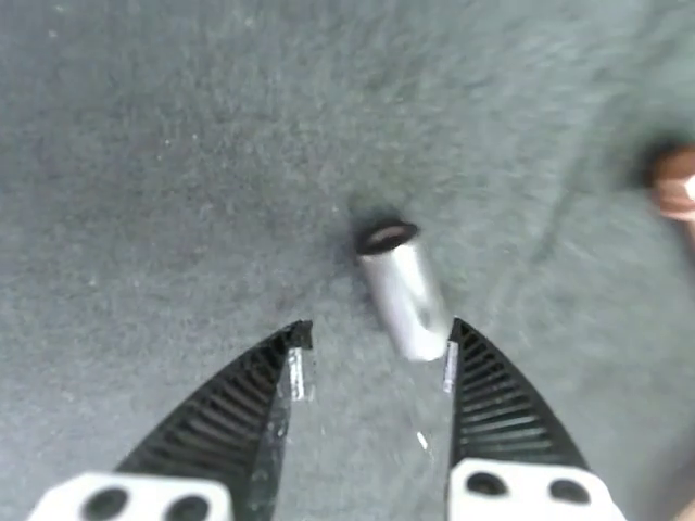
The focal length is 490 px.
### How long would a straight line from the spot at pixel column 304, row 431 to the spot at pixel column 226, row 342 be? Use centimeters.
4.9

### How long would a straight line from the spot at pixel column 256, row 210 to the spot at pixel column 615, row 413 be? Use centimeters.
17.2

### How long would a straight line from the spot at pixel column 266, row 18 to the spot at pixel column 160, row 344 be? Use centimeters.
10.3

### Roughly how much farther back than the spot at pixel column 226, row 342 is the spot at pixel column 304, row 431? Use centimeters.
2.4

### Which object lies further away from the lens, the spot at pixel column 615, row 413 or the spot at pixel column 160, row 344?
spot at pixel column 615, row 413

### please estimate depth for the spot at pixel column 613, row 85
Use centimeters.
14.2

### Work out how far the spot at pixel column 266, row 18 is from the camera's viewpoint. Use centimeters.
11.8

